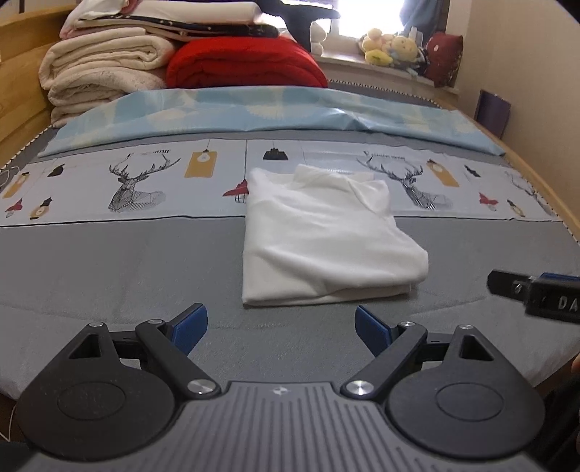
Facing the lens head-on, would the light blue patterned cover seen at 137,115 be off to your right or left?
Answer:
right
Would turning the camera right swing it away from or toward the light blue patterned cover seen at 137,115?
Answer:
away from
